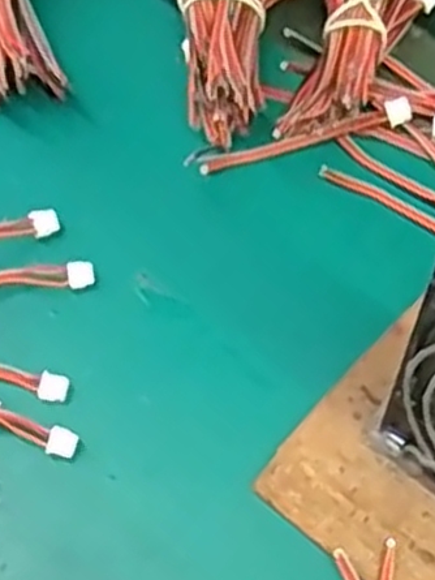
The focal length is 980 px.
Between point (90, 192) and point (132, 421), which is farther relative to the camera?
point (90, 192)

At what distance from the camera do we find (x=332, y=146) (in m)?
0.353

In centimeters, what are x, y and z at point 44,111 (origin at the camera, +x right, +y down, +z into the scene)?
(-6.1, -6.2, 36.5)

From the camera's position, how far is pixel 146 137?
1.196 feet

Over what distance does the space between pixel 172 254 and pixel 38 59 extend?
0.258 ft

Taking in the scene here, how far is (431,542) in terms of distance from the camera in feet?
0.922

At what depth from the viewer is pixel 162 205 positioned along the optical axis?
0.351 m

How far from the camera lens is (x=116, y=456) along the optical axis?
0.981ft

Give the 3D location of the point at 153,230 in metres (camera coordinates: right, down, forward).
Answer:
(-0.022, -0.020, 0.346)

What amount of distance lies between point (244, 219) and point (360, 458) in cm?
9.7

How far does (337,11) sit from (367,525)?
180mm

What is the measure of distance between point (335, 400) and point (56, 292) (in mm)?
98

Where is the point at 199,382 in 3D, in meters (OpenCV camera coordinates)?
(-0.006, 0.030, 0.312)

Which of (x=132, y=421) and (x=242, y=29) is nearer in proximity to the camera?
(x=132, y=421)

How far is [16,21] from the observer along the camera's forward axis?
35.0 cm

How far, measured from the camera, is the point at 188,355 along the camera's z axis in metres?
0.318

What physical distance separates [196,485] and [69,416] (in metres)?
0.046

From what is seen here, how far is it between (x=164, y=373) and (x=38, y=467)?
0.161ft

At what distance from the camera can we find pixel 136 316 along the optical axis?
32.5 centimetres

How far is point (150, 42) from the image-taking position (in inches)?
14.85
